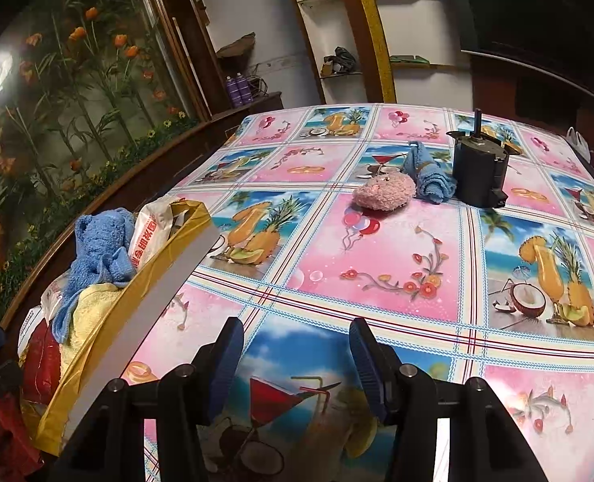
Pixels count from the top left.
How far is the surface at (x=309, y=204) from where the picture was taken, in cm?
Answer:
25.4
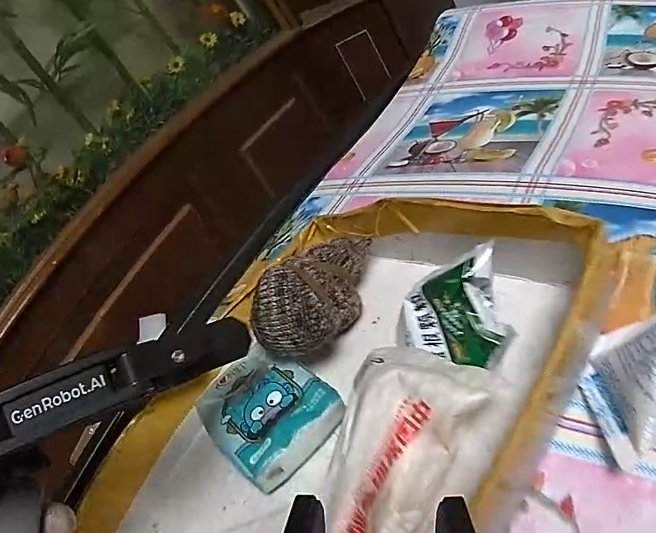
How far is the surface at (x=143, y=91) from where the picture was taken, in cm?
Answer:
105.9
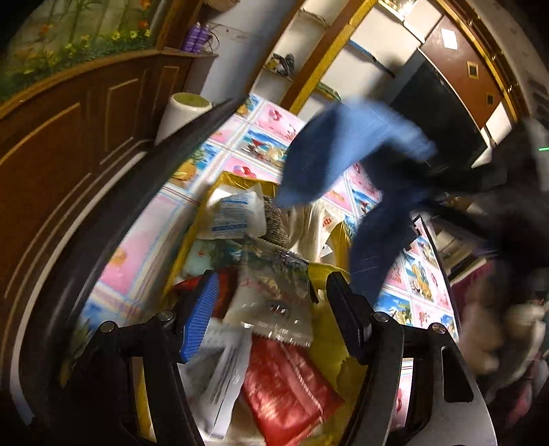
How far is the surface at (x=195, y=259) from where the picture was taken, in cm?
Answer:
18.0
